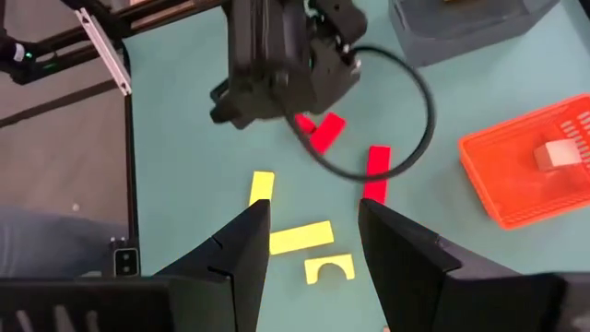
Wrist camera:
How far left or right of the fingertips is the pale block at <556, 154>? Measure in centimetres. Roughly is fine. Tell me briefly.
Answer: Should be 30 cm right.
Going 30 cm along the direction the fingers point: short of the pale block at <556, 154> still? Write 1 for yes and 0 for no.
Answer: 0
